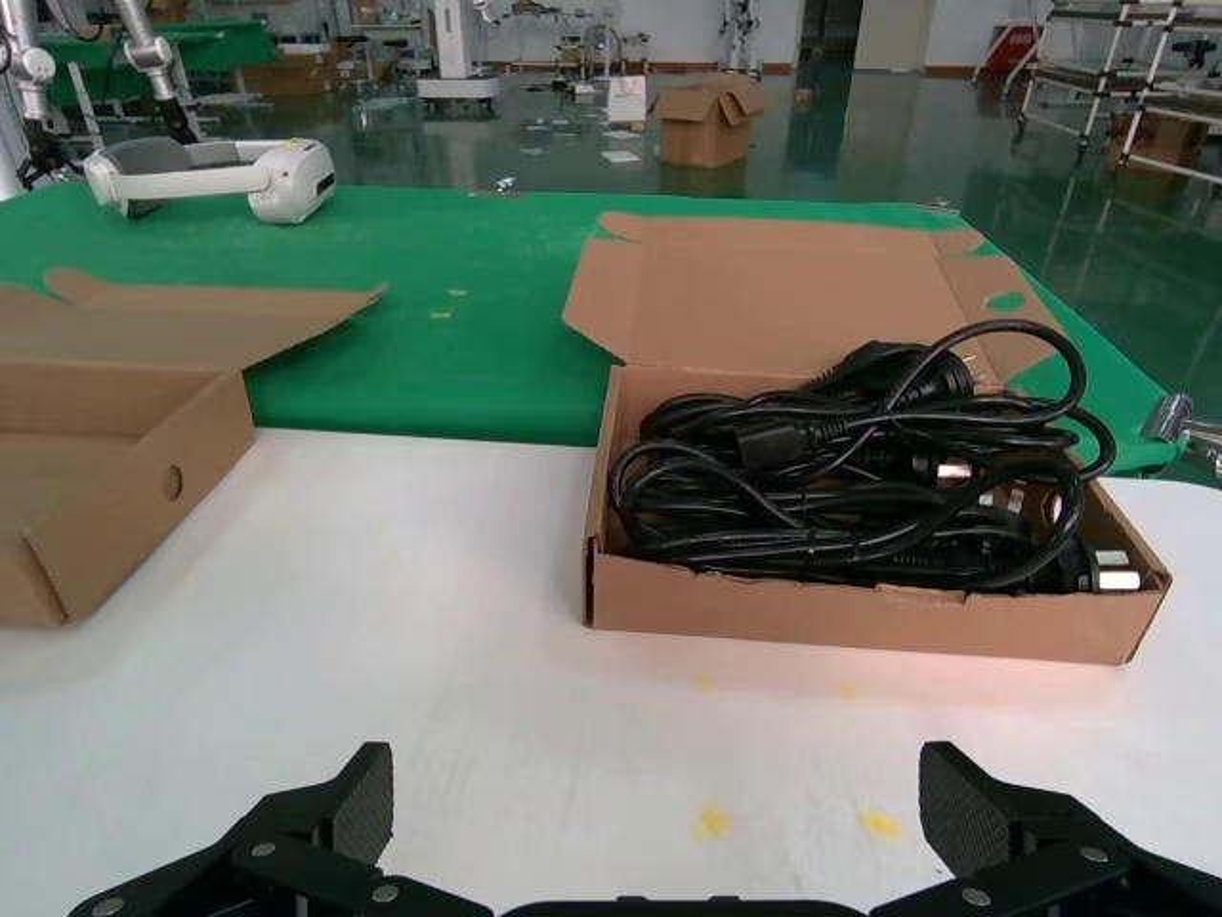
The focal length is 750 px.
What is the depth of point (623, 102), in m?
4.753
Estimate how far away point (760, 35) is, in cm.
636.3
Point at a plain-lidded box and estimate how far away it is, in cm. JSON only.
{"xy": [707, 115], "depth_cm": 372.1}
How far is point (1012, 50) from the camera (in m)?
6.260
